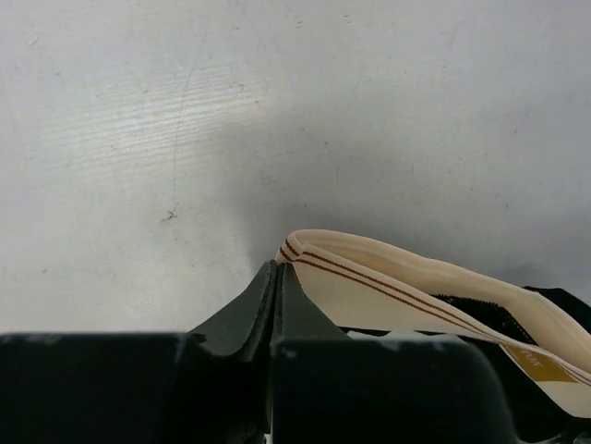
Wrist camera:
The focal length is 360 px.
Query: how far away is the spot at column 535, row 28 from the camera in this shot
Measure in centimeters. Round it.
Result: 30 centimeters
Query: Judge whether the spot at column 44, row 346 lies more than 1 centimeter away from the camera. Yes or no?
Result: Yes
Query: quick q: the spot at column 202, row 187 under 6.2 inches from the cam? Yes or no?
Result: No
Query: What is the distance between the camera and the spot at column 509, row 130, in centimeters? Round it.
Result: 32 centimeters
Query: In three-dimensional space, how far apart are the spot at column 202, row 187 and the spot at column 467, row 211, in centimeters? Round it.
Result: 24 centimeters
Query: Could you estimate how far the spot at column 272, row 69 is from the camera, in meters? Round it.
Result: 0.28 meters
